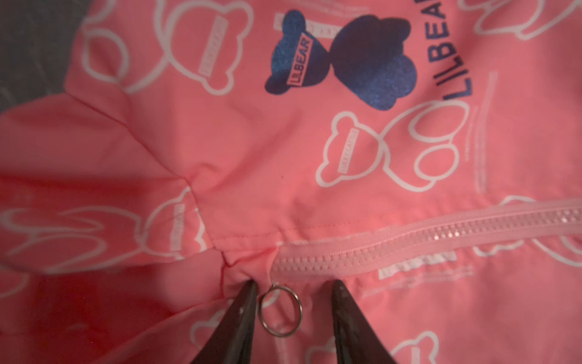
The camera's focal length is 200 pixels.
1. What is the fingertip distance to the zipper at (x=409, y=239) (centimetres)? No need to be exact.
6 centimetres
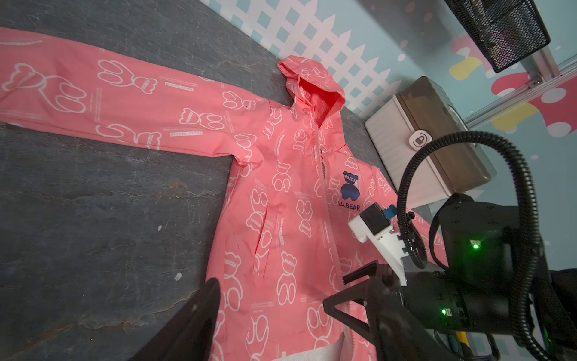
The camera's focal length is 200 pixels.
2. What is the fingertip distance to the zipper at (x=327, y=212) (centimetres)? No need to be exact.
32 centimetres
